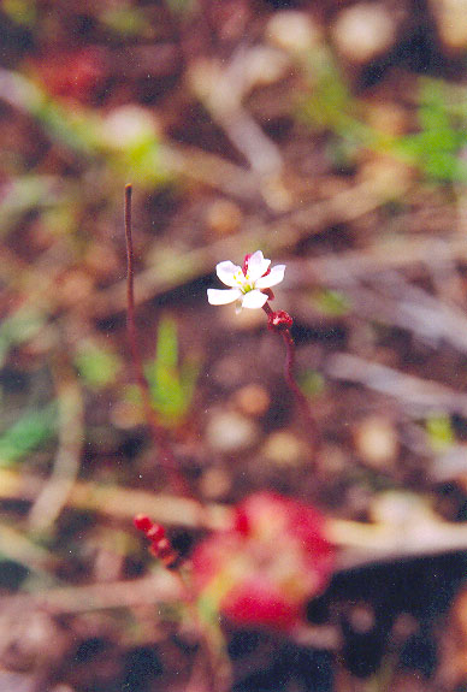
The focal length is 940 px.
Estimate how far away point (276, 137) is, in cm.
14.8
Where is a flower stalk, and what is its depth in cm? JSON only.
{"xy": [279, 323], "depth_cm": 9.5}
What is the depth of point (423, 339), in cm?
12.9
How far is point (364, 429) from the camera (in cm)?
12.6
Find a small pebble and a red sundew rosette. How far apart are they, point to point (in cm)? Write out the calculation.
Small pebble: pixel (230, 432), depth ≈ 13.0 cm
Red sundew rosette: pixel (265, 562), depth ≈ 11.9 cm
Difference in the image plane ≈ 1.6 cm
Depth difference = 13.0 - 11.9 = 1.1 cm
Total distance = √(difference in the image plane² + depth difference²) = √(1.6² + 1.1²) = 1.9 cm
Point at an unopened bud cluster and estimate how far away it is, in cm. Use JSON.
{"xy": [157, 540], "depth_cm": 10.1}
